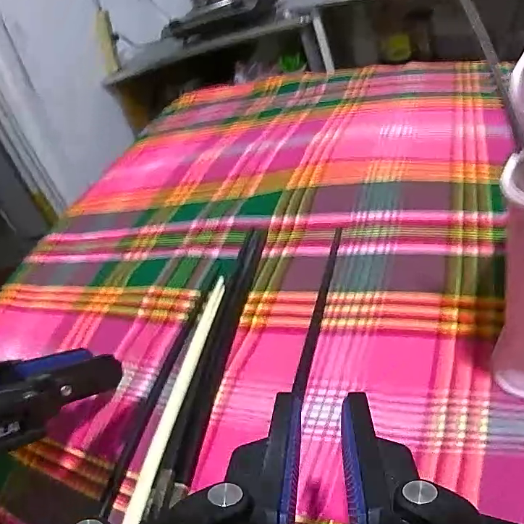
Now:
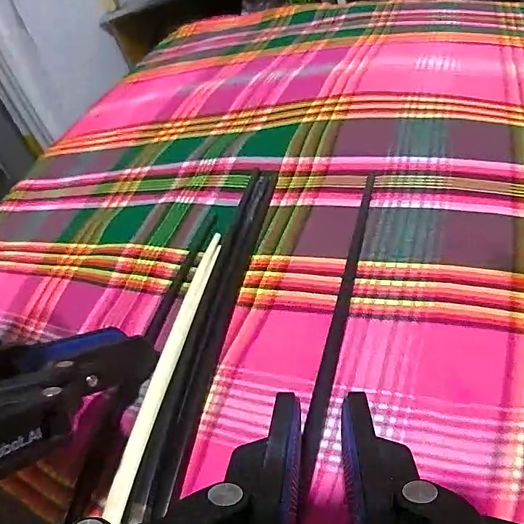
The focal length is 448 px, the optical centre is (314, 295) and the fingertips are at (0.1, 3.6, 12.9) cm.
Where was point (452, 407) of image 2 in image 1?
[392, 390]
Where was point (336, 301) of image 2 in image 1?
[310, 323]
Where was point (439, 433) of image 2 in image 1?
[382, 409]
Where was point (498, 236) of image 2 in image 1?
[434, 269]
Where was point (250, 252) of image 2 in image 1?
[247, 291]
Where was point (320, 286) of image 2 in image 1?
[299, 313]
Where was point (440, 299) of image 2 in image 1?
[386, 316]
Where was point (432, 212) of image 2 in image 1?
[384, 255]
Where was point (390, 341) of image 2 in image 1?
[349, 349]
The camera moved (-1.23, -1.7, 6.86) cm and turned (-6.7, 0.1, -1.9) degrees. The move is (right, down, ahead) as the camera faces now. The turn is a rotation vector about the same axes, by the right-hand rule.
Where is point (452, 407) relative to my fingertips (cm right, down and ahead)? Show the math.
Match in image 1: (392, 390)
Lens distortion: small
With the camera's turn undone = (392, 390) rotated by (6.7, -0.1, 1.9) degrees = (388, 339)
Disparity in y = 339 - 407 = -68 px
Pixels from centre = 339 - 295 = 44 px
Depth = (focal length * move down - pixels from centre * move ahead) / disparity = (448 * (-1.7) - 44 * 6.86) / (-68) = (-761.6 - 301.84) / (-68) = -1063.44 / (-68) = 15.6 cm
Right of the camera: about 5.1 cm
Down from the camera: about 4.1 cm
From the fingertips = (right, down, depth) - fingertips = (5.1, 4.1, 15.6) - (0.1, 3.6, 12.9) = (5.0, 0.5, 2.7) cm
Between the fingers? no
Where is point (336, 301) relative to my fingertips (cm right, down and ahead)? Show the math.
Match in image 1: (310, 323)
Lens distortion: small
With the camera's turn undone = (310, 323) rotated by (6.7, -0.1, 1.9) degrees = (309, 270)
Disparity in y = 270 - 301 = -31 px
Pixels from centre = 270 - 295 = -25 px
Depth = (focal length * move down - pixels from centre * move ahead) / disparity = (448 * (-1.7) - (-25) * 6.86) / (-31) = (-761.6 - (-171.5)) / (-31) = -590.1 / (-31) = 19.0 cm
Right of the camera = (x - centre x) * depth / focal length = (336 - 314) * 19.0 / 448 = 0.9 cm
Down from the camera = (y - centre y) * depth / focal length = (301 - 295) * 19.0 / 448 = 0.3 cm
From the fingertips = (right, down, depth) - fingertips = (0.9, 0.3, 19.0) - (0.1, 3.6, 12.9) = (0.8, -3.3, 6.1) cm
Between the fingers? no
